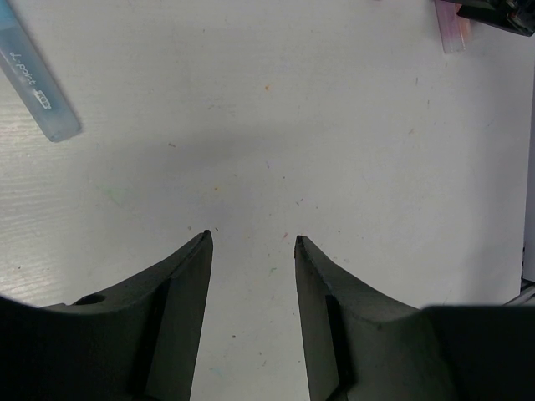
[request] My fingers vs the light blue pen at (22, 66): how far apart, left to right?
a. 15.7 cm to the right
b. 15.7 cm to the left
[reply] b
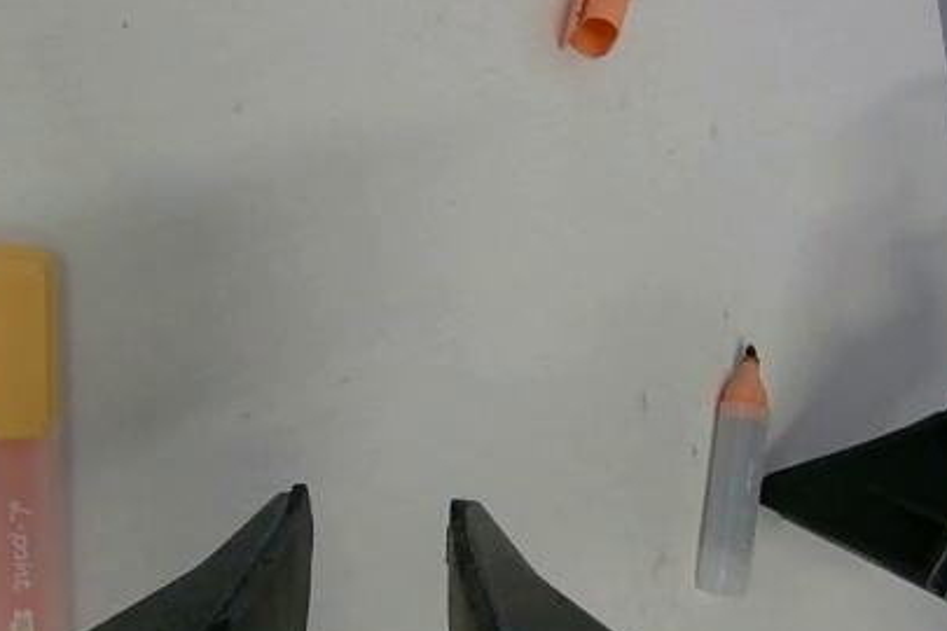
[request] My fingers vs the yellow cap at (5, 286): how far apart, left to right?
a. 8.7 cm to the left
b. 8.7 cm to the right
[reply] a
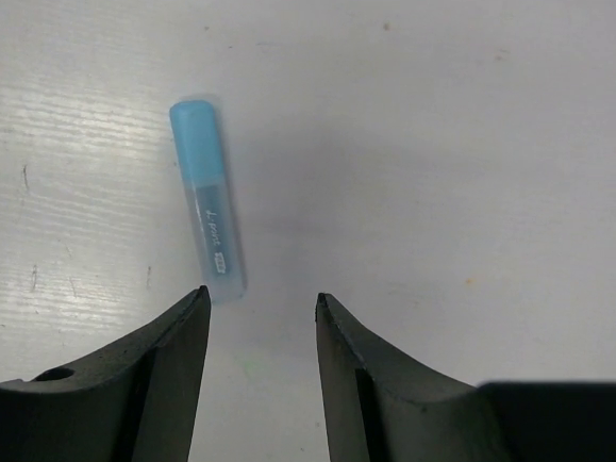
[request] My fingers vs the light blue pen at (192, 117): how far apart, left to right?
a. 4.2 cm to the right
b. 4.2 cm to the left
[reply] b
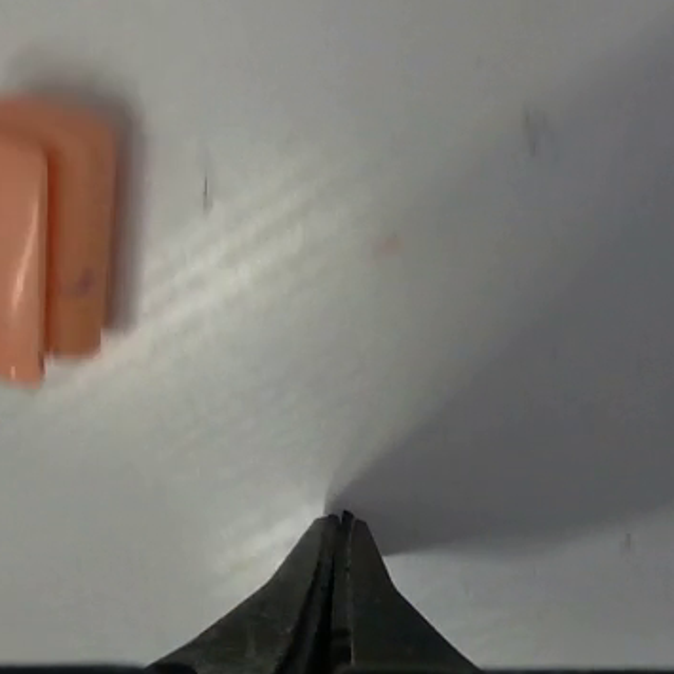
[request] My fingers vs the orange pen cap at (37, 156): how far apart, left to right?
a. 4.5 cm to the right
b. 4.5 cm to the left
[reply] b
